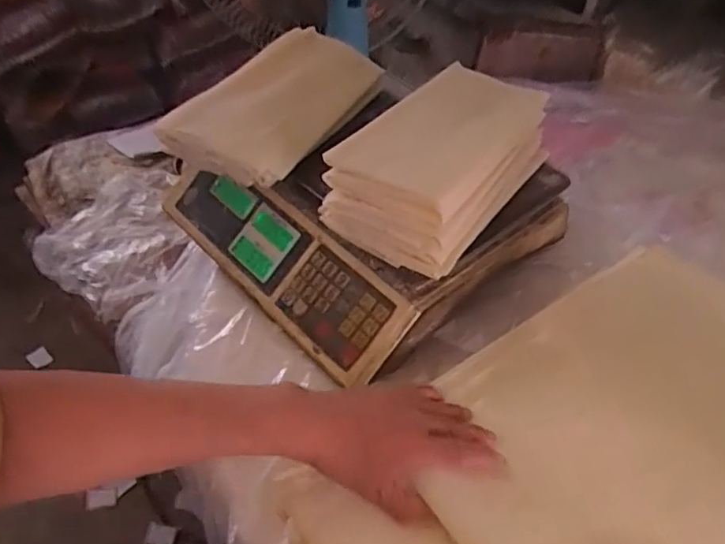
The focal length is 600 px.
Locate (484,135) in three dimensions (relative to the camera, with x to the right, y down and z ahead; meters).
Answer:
(0.113, -0.127, 0.553)

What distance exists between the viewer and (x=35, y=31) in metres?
1.44

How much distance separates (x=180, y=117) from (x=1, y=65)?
4.060 ft

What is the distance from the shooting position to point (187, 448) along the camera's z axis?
1.279 ft

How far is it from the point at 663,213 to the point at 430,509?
49.5 cm

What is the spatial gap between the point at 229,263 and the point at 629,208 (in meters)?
0.48

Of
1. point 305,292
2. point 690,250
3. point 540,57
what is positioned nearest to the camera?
point 305,292

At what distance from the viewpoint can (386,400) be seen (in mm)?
432

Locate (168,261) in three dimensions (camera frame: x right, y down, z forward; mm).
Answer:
(-242, -13, 749)

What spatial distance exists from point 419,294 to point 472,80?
249 mm

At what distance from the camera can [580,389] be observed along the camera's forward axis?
1.669ft

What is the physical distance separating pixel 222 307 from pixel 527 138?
1.149 ft

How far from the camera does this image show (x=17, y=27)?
4.742ft

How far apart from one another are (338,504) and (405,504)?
4.9 cm

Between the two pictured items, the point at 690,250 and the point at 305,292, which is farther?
the point at 690,250

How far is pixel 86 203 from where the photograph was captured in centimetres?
85.6

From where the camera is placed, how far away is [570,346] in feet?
1.76

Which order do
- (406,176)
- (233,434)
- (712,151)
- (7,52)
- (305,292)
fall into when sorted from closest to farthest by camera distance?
(233,434)
(406,176)
(305,292)
(712,151)
(7,52)

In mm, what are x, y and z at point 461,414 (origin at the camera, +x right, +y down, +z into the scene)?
(79, 114, 475)

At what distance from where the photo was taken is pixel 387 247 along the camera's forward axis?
0.51m

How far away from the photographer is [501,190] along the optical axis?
0.56 meters

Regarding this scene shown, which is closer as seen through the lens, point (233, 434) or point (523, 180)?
point (233, 434)

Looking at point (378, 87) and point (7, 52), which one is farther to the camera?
point (7, 52)
